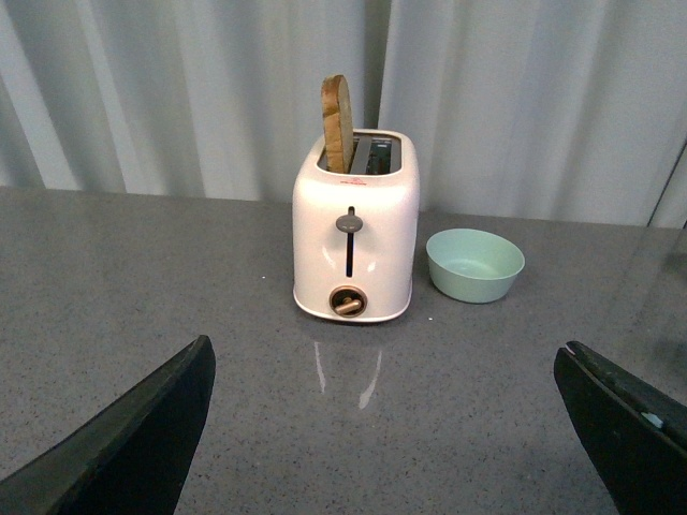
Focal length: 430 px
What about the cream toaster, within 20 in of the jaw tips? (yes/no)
yes
